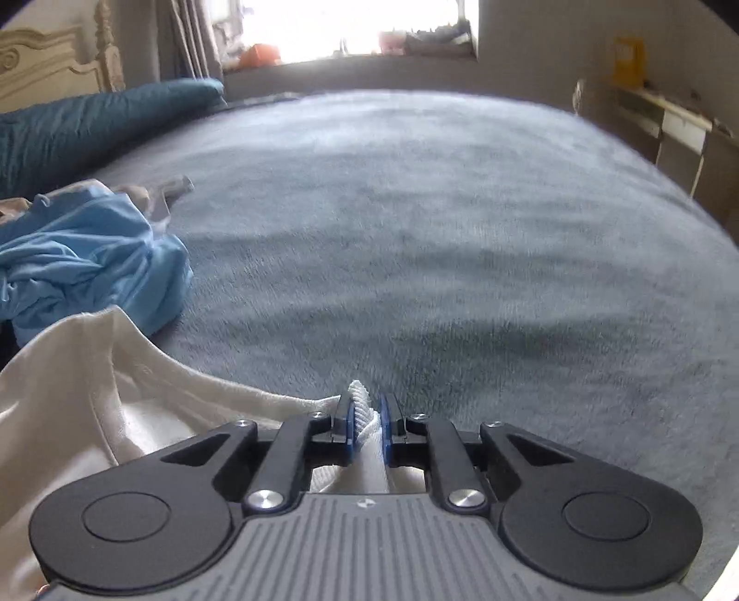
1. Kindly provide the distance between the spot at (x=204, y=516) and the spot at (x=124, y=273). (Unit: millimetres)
241 millimetres.
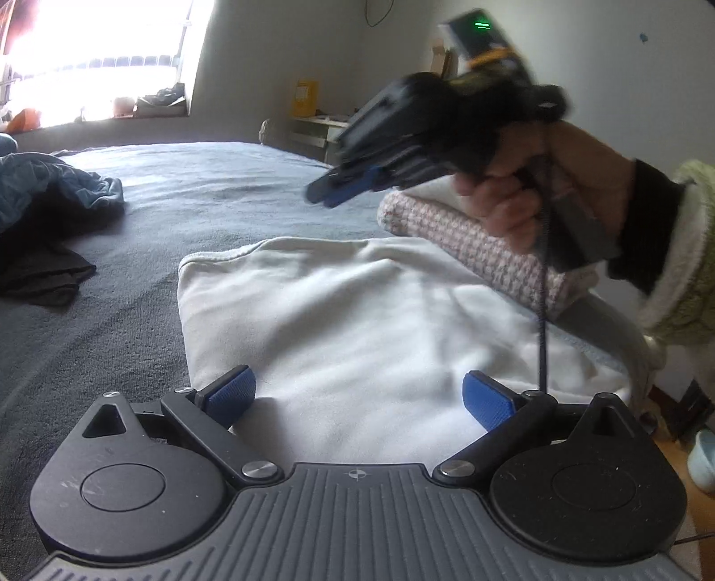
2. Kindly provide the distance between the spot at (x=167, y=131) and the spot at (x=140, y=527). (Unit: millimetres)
2275 millimetres.
